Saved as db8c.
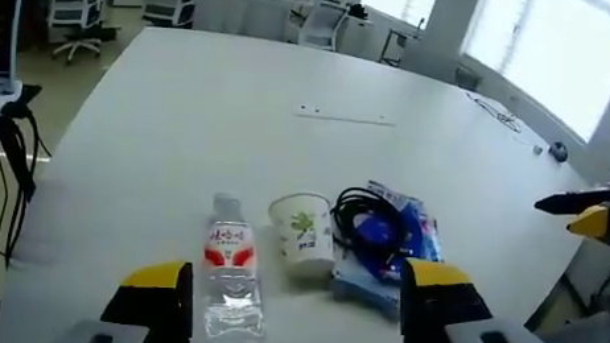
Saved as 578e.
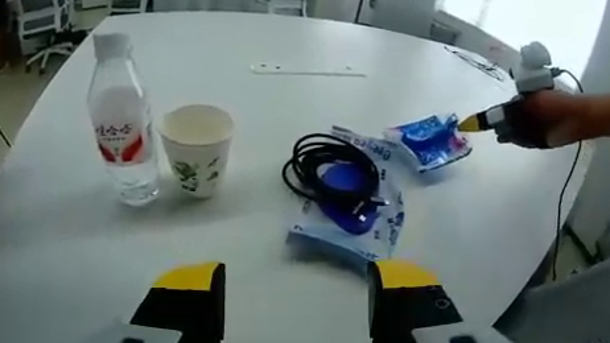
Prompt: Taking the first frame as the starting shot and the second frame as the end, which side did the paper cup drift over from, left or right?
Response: Right.

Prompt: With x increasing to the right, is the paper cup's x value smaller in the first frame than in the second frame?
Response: No.

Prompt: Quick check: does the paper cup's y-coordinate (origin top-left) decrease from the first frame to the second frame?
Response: Yes.

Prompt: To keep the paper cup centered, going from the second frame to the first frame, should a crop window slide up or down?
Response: Down.

